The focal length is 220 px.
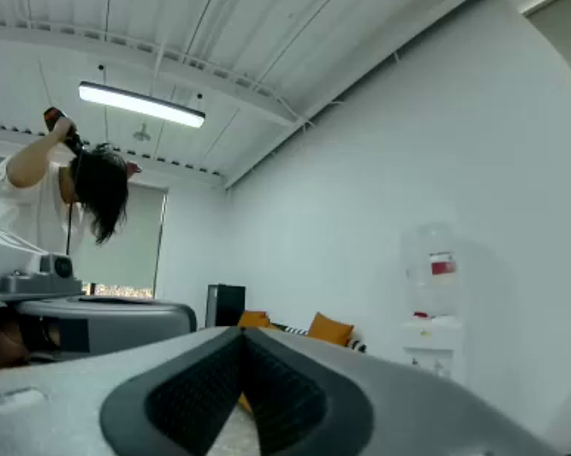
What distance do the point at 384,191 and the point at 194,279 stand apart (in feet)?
9.418

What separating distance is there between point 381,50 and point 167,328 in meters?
2.141

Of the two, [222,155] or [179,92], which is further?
[222,155]

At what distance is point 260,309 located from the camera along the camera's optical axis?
2.581 m

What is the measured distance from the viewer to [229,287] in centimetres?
283.0

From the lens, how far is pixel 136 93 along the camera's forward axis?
144.1cm

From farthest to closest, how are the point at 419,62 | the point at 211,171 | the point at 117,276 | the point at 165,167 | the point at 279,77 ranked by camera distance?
the point at 211,171 > the point at 165,167 > the point at 117,276 > the point at 279,77 > the point at 419,62

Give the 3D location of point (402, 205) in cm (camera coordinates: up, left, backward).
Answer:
(14.3, -80.5, -147.8)

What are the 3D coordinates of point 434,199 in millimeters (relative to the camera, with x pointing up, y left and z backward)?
(163, -944, -1302)

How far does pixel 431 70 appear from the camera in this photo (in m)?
1.301

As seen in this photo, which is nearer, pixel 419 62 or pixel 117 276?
pixel 419 62

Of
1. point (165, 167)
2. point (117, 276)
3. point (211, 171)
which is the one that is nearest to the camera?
point (117, 276)

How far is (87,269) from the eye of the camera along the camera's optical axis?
235.3cm

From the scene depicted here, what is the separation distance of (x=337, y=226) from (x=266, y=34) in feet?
5.679

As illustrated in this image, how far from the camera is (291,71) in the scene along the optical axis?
1.858 meters

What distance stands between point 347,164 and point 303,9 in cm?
131.6

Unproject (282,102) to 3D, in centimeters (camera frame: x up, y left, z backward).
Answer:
(132.9, 0.0, -216.2)

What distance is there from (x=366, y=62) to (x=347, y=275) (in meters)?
1.739

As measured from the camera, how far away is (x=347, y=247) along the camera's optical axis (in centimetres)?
179.9

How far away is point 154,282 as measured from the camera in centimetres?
290.5

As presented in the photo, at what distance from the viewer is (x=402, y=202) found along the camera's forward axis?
1480mm

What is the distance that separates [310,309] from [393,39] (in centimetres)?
233.8
